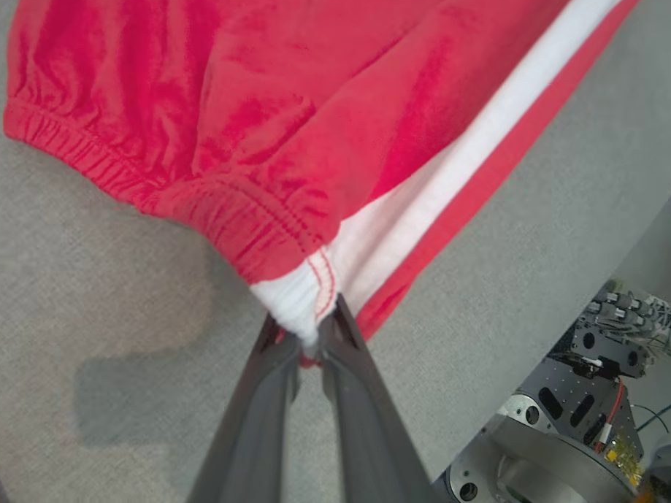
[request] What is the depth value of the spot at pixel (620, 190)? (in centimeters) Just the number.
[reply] 30
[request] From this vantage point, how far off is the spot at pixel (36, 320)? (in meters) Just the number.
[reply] 0.16
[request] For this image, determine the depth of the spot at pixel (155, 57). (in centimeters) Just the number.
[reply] 16
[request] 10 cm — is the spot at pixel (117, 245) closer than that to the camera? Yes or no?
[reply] No.
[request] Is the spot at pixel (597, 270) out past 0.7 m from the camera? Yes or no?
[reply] No.
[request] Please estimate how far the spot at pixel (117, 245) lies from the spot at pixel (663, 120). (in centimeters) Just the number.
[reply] 44
